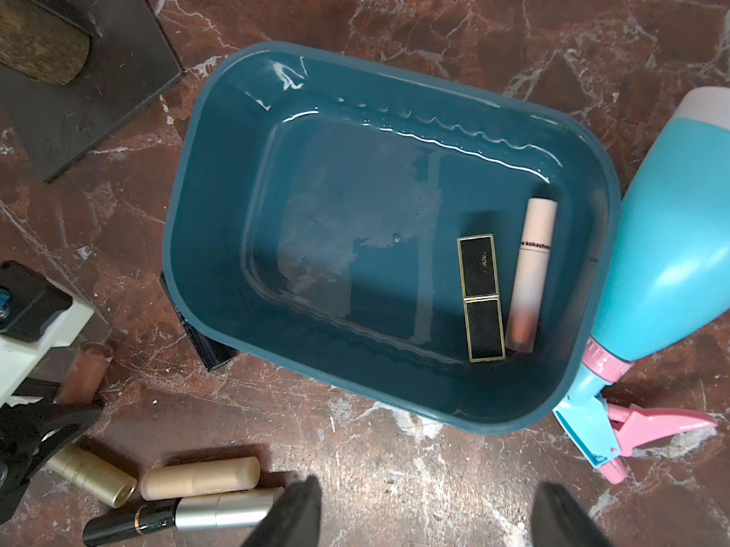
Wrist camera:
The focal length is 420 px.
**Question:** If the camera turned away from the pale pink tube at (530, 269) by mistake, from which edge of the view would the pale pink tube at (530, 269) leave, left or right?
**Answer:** Right

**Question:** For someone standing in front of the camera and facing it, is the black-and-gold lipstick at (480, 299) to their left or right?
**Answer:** Left

